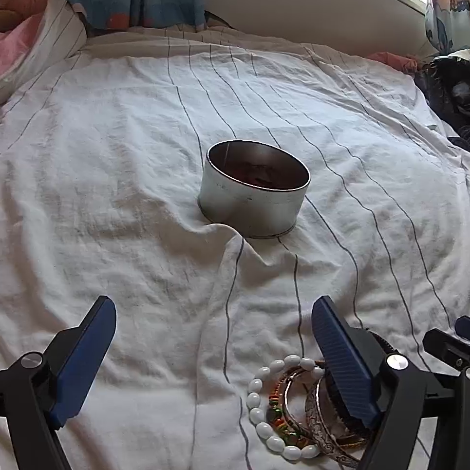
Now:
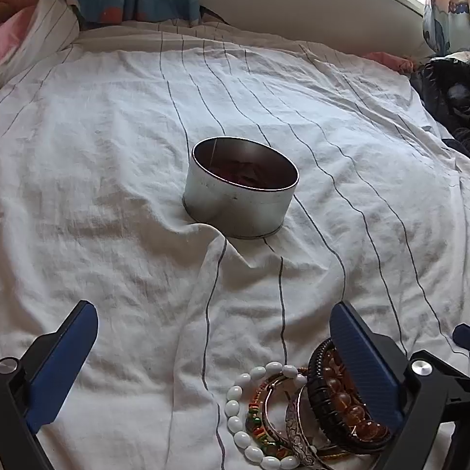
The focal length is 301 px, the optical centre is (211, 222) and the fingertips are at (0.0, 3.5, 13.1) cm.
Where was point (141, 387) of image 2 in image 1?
[165, 382]
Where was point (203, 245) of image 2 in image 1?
[221, 244]
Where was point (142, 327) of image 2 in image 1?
[165, 324]
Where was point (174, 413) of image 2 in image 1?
[197, 406]
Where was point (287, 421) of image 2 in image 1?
[306, 411]
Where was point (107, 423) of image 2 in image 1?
[133, 416]
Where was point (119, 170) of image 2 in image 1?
[136, 173]
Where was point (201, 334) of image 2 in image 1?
[222, 329]
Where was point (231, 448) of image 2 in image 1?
[253, 438]
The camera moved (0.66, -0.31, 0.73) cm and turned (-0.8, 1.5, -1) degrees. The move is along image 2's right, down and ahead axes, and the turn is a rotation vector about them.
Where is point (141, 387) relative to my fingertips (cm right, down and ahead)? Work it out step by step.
Match in image 1: (165, 382)
Lens distortion: too large to triangulate
Depth ≈ 14.2 cm
Right of the camera ≈ -3.8 cm
Down from the camera ≈ 8.9 cm
Offset = (right, down, depth) - fingertips = (-3.8, 8.9, 14.2) - (0.0, 3.5, 13.1) = (-3.8, 5.4, 1.1) cm
Between the fingers? no
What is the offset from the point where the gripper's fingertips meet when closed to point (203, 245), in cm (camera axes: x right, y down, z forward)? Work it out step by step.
Match in image 1: (221, 244)
Lens distortion: small
Corrected for the turn = (221, 244) rotated by (0.8, -1.5, 1) degrees = (213, 240)
Parallax in x = 213 - 203 = 10 px
Pixels from centre = 213 - 211 = 2 px
Depth = (focal length · move right - pixels from centre · move ahead) / parallax = (301 · 0.66 - 2 · 0.73) / 10 = (198.66 - 1.46) / 10 = 197.2 / 10 = 19.7 cm
Right of the camera = (x - centre x) · depth / focal length = (203 - 211) · 19.7 / 301 = -0.5 cm
Down from the camera = (y - centre y) · depth / focal length = (245 - 222) · 19.7 / 301 = 1.5 cm
Offset = (right, down, depth) - fingertips = (-0.5, 1.5, 19.7) - (0.0, 3.5, 13.1) = (-0.5, -2.0, 6.6) cm
Between the fingers? no
